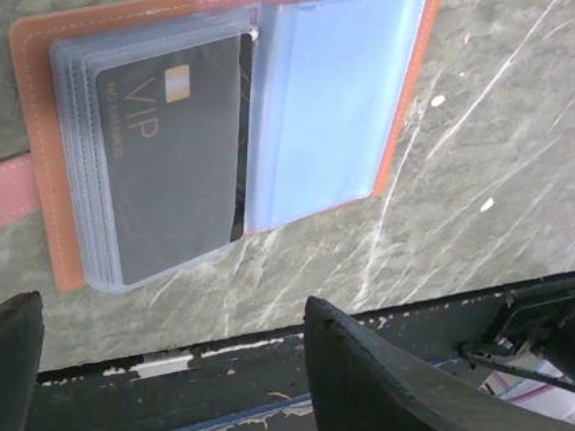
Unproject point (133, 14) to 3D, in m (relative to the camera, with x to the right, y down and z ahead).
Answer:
(-0.047, -0.061, 0.172)

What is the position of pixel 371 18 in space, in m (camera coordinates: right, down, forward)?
(0.028, -0.070, 0.215)

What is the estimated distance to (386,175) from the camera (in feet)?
0.959

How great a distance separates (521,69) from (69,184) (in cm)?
22.9

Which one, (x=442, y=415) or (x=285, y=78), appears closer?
(x=442, y=415)

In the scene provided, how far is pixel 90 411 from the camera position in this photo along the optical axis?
268 millimetres

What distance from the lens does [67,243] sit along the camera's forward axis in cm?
19.8

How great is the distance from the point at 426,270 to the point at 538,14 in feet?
0.504

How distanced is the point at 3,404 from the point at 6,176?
0.291ft

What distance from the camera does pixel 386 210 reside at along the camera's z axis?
0.311 meters

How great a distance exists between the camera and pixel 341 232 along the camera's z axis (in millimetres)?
300

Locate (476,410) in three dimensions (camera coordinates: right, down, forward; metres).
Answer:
(0.025, 0.026, 0.082)

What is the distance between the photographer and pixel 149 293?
0.808ft

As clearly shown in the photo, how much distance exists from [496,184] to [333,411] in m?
0.269

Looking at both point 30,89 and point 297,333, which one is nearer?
point 30,89

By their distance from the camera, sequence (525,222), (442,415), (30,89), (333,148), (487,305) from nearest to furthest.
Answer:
(442,415) < (30,89) < (333,148) < (525,222) < (487,305)

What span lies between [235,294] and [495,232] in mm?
194

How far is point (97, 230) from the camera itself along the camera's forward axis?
0.190 m

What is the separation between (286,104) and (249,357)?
15.8 centimetres

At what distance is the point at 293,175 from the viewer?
23.9 cm

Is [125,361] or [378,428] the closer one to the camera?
[378,428]

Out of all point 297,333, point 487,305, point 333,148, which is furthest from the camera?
point 487,305

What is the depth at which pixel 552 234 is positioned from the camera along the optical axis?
443 mm
